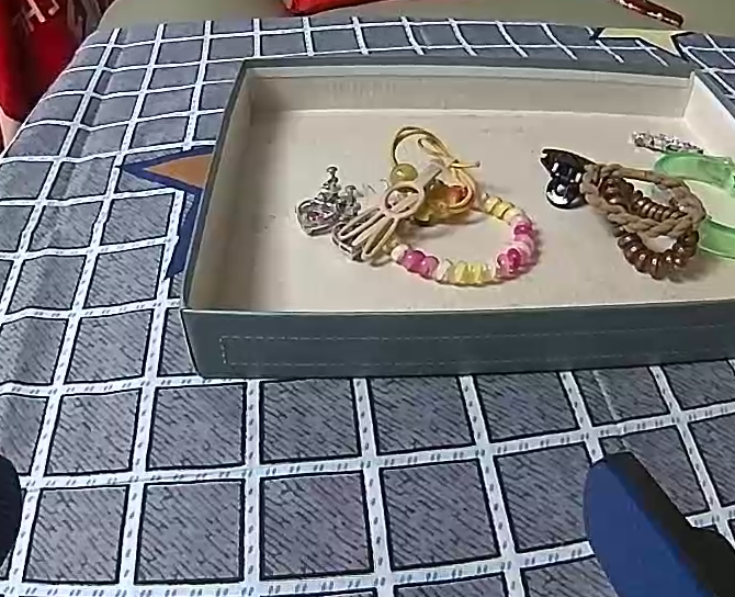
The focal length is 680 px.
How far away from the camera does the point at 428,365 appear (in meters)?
0.248

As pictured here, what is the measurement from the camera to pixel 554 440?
0.230 metres

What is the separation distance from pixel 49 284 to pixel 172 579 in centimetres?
16.1

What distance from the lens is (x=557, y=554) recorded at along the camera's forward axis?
0.198 m

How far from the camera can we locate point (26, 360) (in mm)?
254

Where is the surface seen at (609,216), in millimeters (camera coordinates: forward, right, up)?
(292, 110, 36)

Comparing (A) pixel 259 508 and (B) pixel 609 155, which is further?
(B) pixel 609 155

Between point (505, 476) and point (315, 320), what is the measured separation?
3.28 inches

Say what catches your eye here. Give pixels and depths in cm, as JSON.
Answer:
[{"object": "dark hair clip", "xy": [563, 178], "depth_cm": 31.8}]

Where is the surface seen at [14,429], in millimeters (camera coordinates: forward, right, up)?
(228, -132, -51)

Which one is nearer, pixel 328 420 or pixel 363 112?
pixel 328 420

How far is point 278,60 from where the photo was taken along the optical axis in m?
0.380

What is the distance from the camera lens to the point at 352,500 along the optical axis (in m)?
0.214

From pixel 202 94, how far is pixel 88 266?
0.172m

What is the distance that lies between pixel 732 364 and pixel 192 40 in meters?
0.441

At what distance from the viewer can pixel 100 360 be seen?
0.256m

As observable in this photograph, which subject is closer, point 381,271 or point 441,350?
point 441,350

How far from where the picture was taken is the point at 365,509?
0.212 metres
